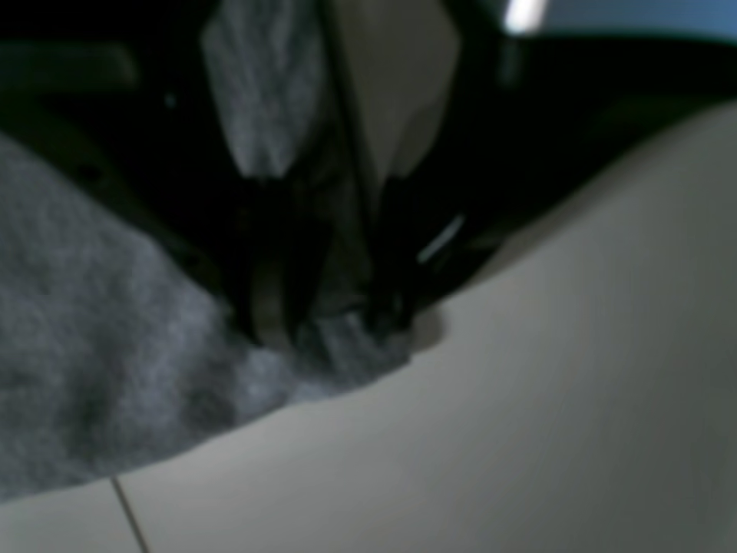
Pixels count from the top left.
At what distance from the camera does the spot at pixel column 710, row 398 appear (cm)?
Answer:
roughly 13.5 cm
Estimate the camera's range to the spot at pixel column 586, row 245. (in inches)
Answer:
roughly 4.8 in
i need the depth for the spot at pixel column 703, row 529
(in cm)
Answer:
roughly 14.5 cm
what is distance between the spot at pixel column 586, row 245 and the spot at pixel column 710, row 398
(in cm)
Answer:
roughly 6.3 cm
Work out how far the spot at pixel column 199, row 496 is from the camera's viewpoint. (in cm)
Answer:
roughly 13.3 cm
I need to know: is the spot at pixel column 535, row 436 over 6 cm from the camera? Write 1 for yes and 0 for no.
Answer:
1
